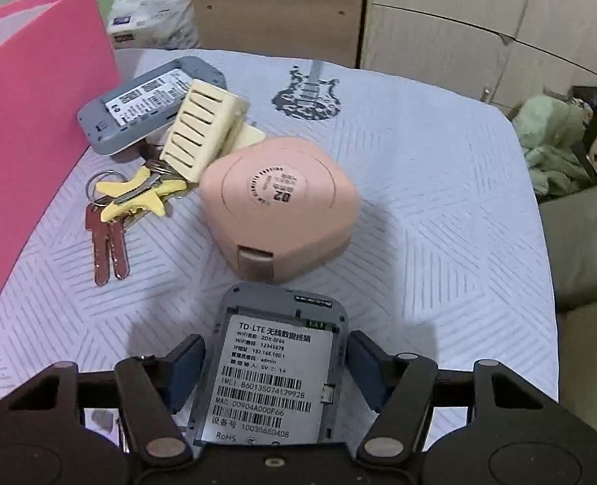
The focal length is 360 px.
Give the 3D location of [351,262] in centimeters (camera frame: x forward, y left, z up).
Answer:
(19.1, -2.8, -1.0)

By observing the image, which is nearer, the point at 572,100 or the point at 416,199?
the point at 416,199

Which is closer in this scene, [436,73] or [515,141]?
[515,141]

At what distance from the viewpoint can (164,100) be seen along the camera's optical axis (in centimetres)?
21.7

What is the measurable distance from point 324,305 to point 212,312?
0.060 m

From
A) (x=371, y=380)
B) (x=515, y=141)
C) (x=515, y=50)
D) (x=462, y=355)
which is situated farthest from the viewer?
(x=515, y=50)

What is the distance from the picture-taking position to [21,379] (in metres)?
0.144

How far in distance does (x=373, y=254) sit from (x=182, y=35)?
1.213 metres

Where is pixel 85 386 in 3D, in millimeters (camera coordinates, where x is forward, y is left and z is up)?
(81, 56, -38)

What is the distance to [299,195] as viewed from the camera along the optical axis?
17.9 cm

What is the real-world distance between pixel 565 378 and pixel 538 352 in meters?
0.194

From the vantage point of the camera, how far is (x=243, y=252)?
16.4 cm

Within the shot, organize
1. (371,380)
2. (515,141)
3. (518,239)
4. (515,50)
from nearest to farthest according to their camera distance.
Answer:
1. (371,380)
2. (518,239)
3. (515,141)
4. (515,50)

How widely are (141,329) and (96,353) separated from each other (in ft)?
0.089

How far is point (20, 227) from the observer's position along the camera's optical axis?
0.181m

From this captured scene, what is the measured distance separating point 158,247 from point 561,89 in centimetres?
113.3

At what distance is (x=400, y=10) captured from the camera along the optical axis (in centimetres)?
76.4

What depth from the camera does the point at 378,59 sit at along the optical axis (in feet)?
2.948

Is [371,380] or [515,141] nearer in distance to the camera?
[371,380]

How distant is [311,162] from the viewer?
19.1 centimetres

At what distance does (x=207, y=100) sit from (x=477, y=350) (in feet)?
0.629

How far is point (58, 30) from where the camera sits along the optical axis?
0.551ft

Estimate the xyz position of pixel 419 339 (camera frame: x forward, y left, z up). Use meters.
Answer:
(0.169, -0.059, -0.046)
